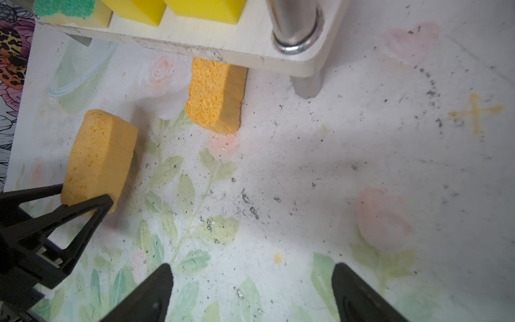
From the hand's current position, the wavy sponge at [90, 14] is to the left.
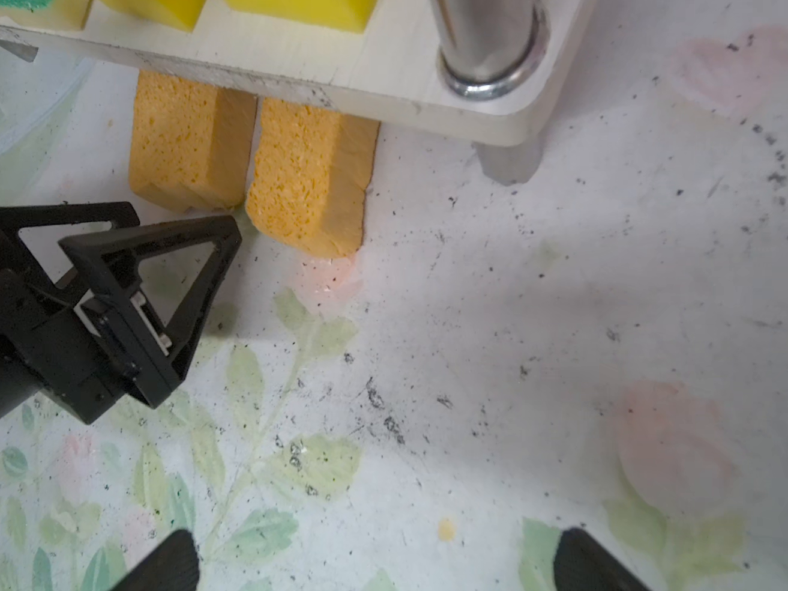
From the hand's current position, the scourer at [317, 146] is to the left.
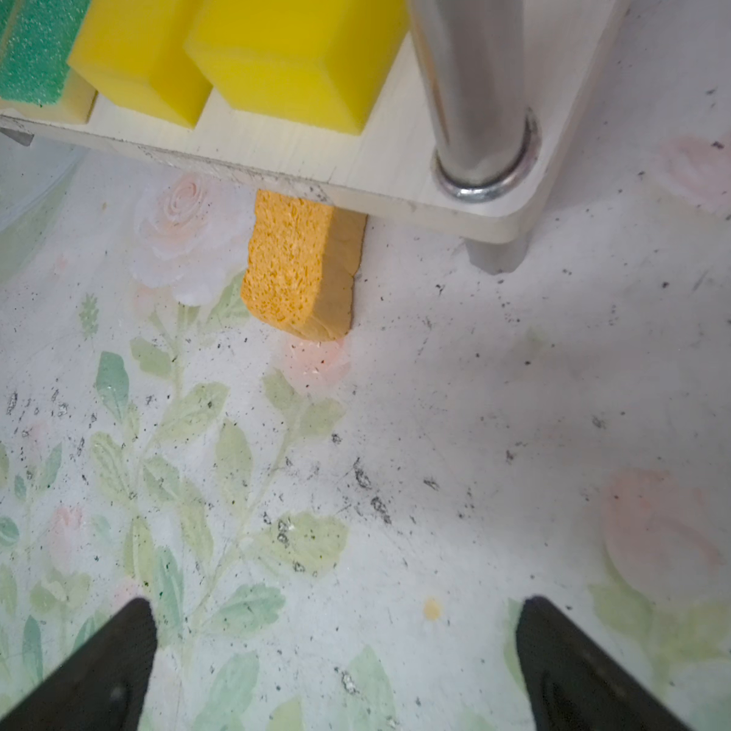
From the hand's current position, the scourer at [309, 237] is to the left.
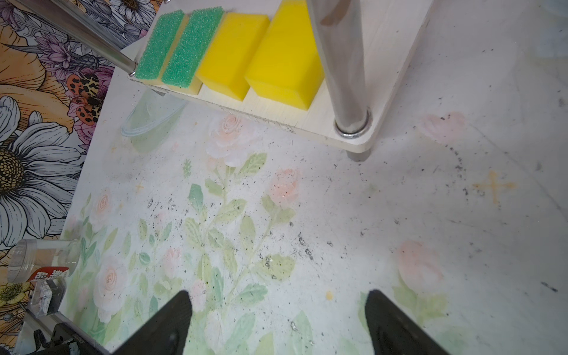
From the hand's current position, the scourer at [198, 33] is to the left.
